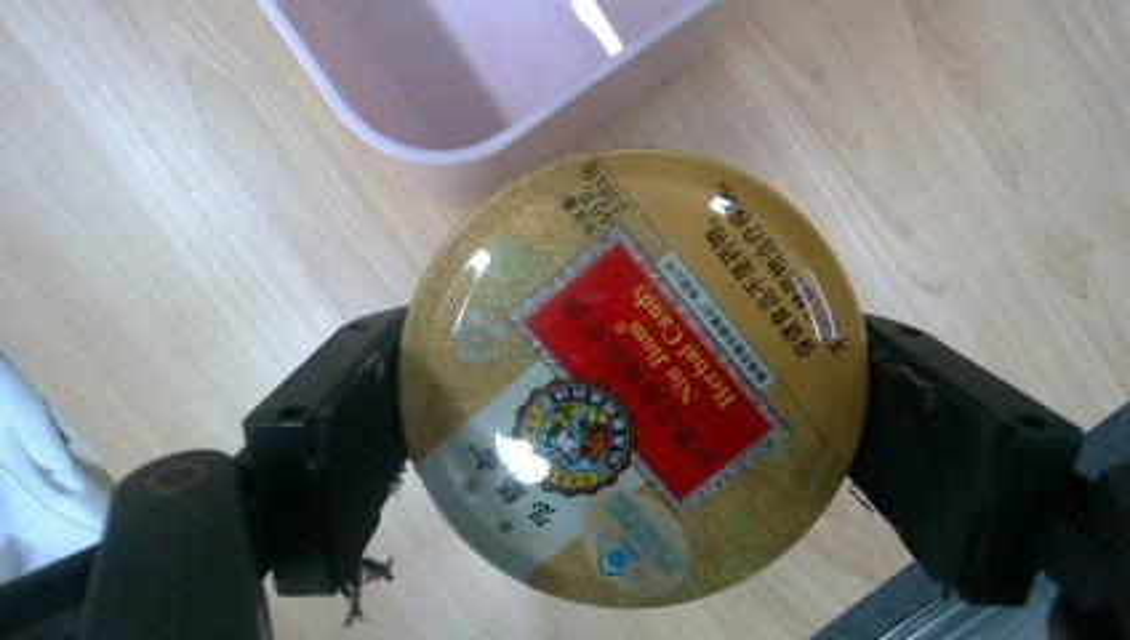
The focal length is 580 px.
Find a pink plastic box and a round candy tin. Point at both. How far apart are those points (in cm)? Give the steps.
Pink plastic box: pixel (465, 84), depth ≈ 23.9 cm
Round candy tin: pixel (632, 342), depth ≈ 8.1 cm
Offset across the image ≈ 11.3 cm
Depth offset = 23.9 − 8.1 = 15.8 cm
Distance = √(offset across the image² + depth offset²) = √(11.3² + 15.8²) = 19.4 cm
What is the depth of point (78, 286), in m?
0.230
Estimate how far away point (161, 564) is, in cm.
5.1
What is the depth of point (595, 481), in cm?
8.3
